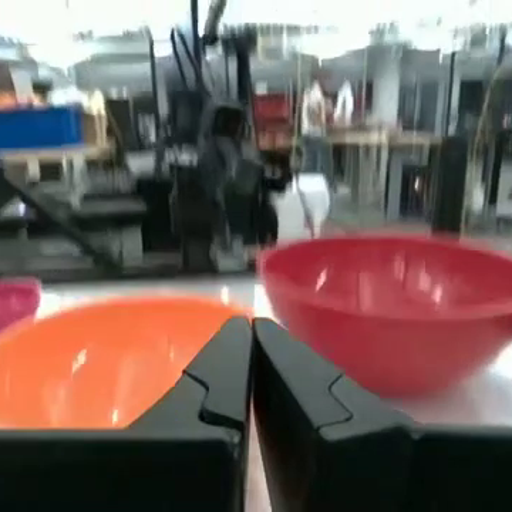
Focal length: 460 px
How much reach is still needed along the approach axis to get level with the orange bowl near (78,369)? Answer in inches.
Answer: 9.3 inches.
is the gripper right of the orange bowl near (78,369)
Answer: Yes.
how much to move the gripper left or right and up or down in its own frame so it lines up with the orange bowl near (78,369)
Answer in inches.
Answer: 4.4 inches left, 6.7 inches down.
